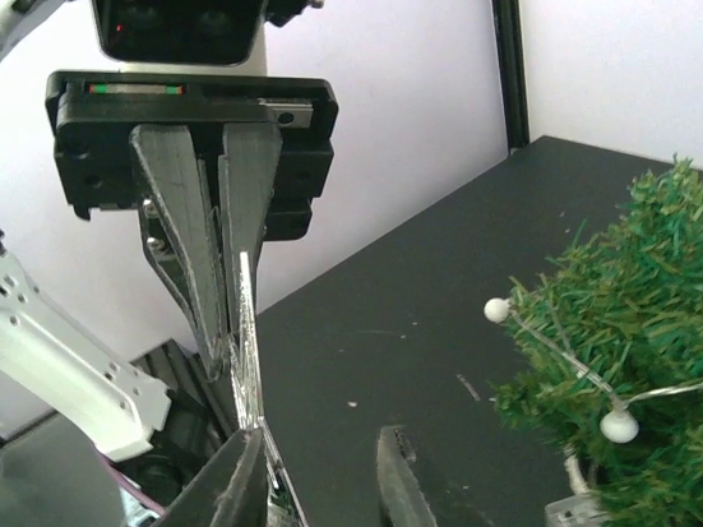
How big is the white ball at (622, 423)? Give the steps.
Real size ≈ 1.6 cm
Edge pixels: (608, 438), (630, 416)
Size in the image = √((630 − 608)² + (438 − 416)²) = 31 px
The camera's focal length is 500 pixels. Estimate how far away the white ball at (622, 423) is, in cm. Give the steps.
Depth = focal length × real size ÷ size in the image = 500 × 1.6 ÷ 31 = 25.8 cm
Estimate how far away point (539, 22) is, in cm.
79.2
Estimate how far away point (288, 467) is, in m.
0.543
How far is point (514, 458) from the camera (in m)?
0.467
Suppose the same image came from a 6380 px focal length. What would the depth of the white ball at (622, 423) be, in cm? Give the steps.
Depth = focal length × real size ÷ size in the image = 6380 × 1.6 ÷ 31 = 329.3 cm
